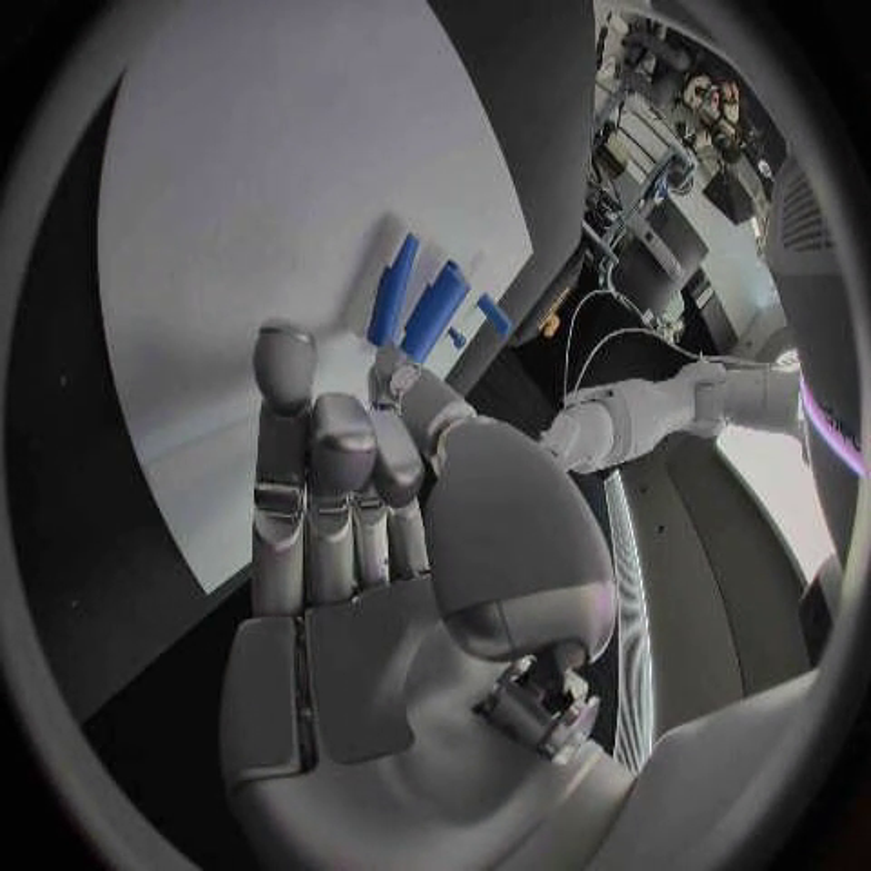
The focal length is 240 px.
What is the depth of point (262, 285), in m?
0.078
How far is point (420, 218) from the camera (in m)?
0.118
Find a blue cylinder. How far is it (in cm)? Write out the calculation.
Position in the image: (443, 298)
Edges: (420, 302), (449, 321)
Size in the image = √((449 − 420)² + (321 − 302)²) = 35 px
Actual size ≈ 2.2 cm
Depth = focal length × actual size ÷ size in the image = 240 × 2.2 ÷ 35 = 15.1 cm
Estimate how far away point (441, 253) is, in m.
0.155
